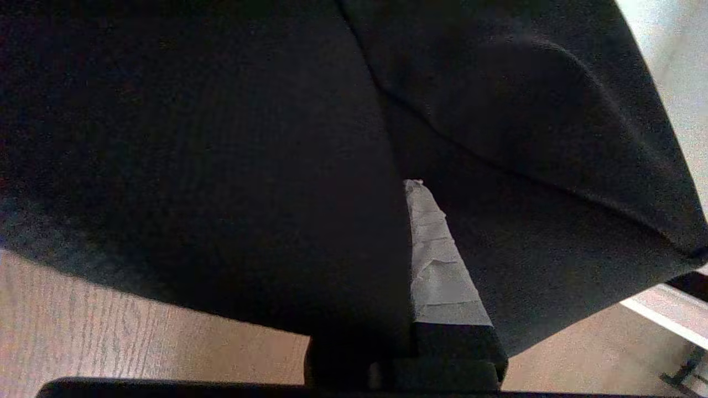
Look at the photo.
<question>Is the gap between the camera and pixel x=144, y=308 smaller than 15 cm?</question>
<answer>Nope.</answer>
<question>what depth is pixel x=55, y=372 at
Answer in cm. Leave out the unit.</question>
<answer>30.7</answer>
<question>Between pixel x=144, y=308 and pixel x=55, y=372, what's the distance, in cm? Leave out the unit.</question>
<answer>8.4</answer>
